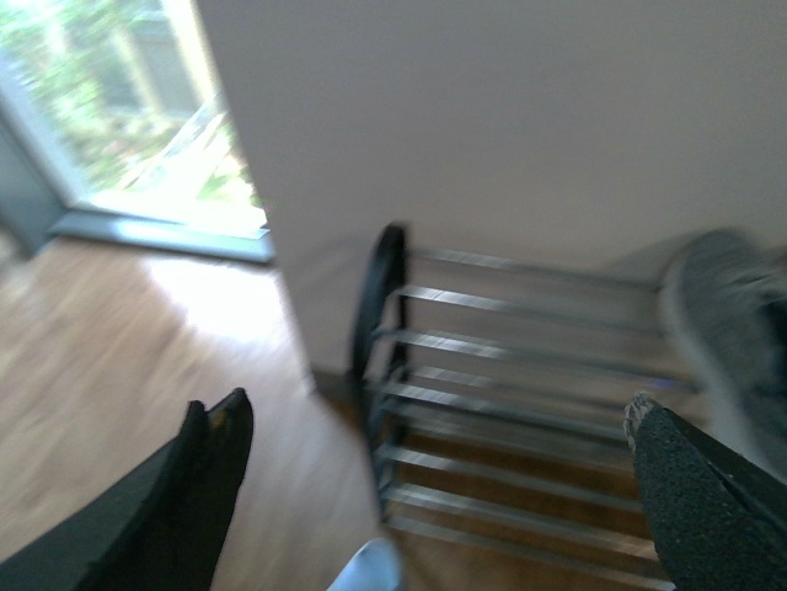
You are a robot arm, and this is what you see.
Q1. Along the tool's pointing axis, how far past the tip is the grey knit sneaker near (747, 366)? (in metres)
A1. approx. 0.20 m

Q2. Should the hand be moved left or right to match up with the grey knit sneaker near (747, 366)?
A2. right

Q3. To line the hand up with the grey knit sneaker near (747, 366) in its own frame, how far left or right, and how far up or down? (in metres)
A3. right 0.24 m, then down 0.14 m

